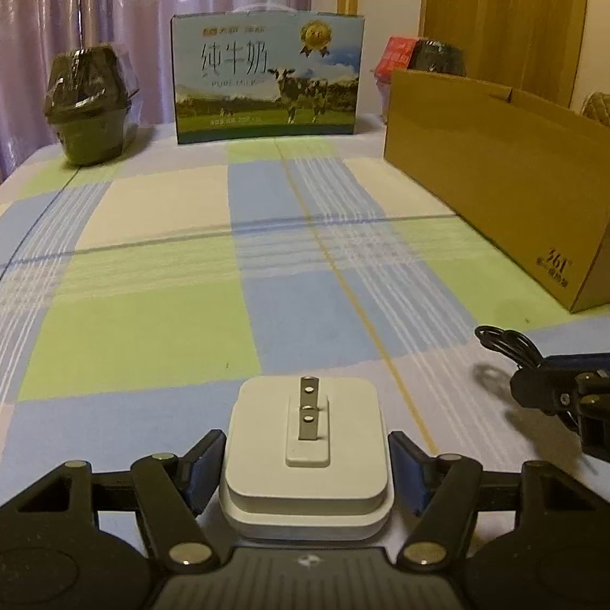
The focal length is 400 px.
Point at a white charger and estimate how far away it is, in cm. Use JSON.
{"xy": [306, 457], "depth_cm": 12.6}
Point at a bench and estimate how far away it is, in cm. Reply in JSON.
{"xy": [144, 333], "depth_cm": 23.4}
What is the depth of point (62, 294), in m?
0.26
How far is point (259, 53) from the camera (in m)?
0.45
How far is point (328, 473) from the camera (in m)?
0.12
